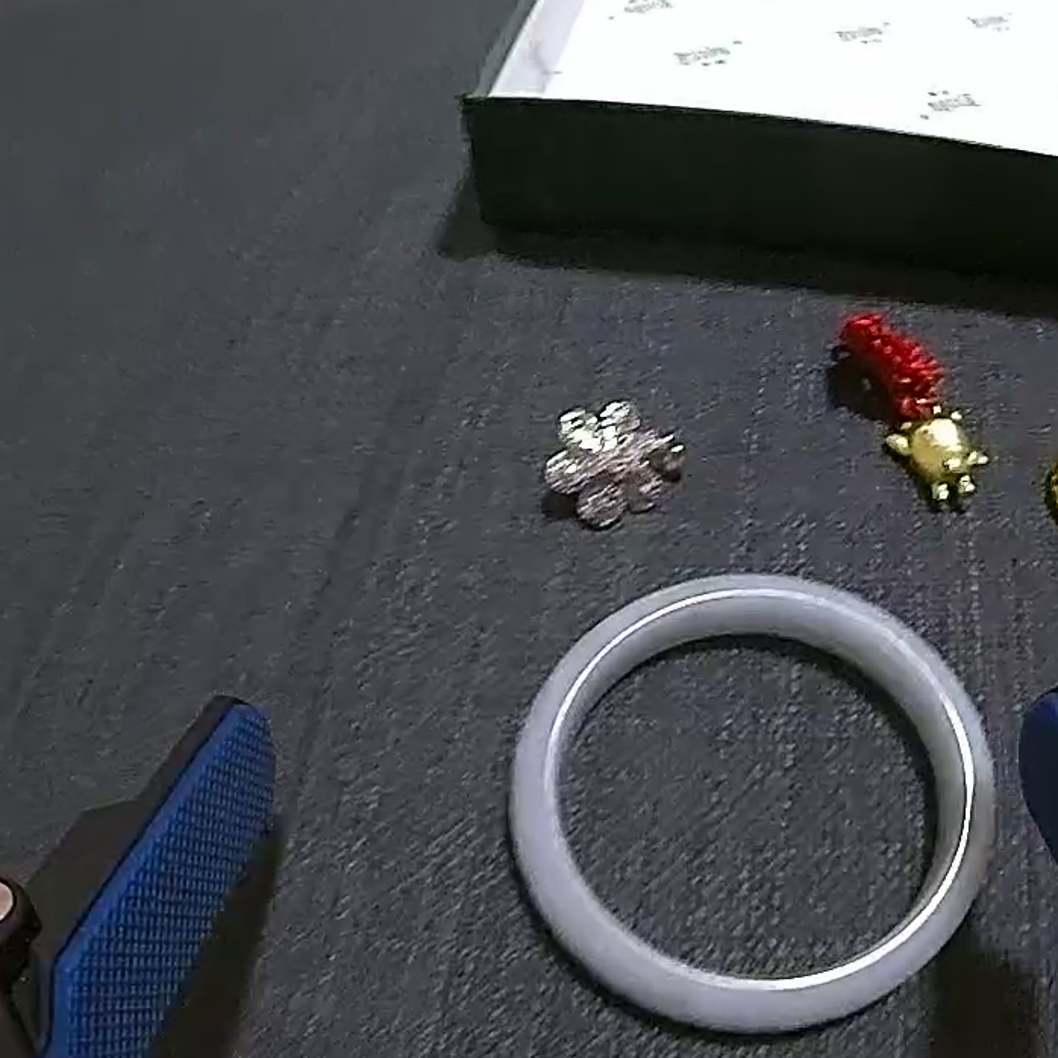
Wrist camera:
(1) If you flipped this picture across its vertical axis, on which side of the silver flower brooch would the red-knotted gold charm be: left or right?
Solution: left
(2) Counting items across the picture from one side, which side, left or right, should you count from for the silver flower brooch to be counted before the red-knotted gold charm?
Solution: left
